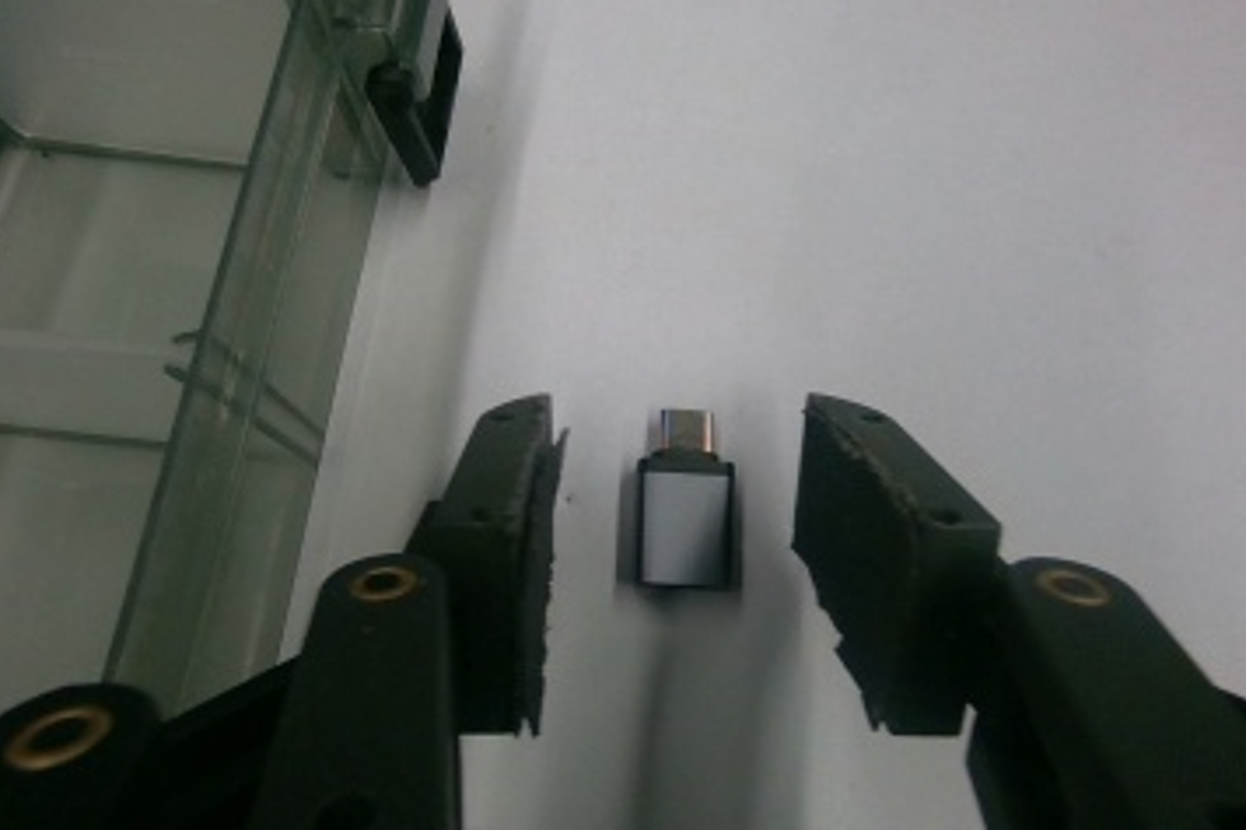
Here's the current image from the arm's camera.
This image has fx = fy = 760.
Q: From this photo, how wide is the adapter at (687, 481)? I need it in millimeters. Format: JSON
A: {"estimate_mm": 14}
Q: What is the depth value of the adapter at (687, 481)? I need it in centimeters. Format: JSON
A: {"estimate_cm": 11.1}
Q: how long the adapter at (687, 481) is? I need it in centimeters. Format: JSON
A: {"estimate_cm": 2.6}
